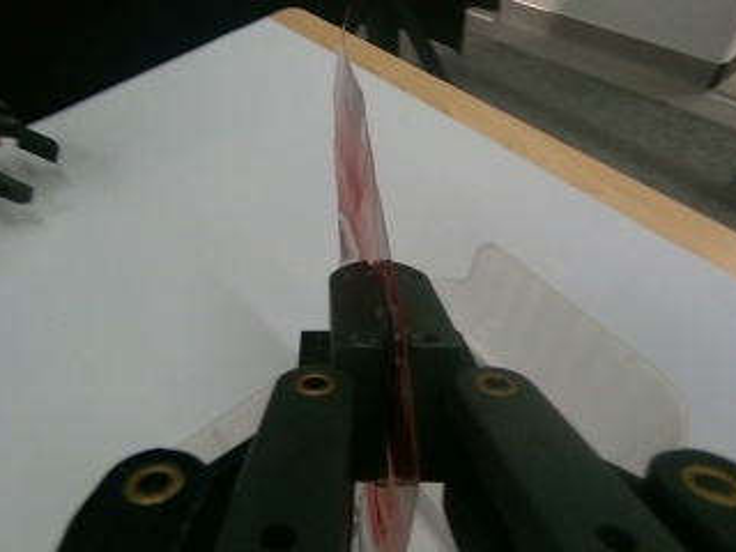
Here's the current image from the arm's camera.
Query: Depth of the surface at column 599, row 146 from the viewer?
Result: About 139.4 centimetres from the camera.
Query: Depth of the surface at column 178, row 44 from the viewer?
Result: About 81.4 centimetres from the camera.
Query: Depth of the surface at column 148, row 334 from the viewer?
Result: About 36.4 centimetres from the camera.
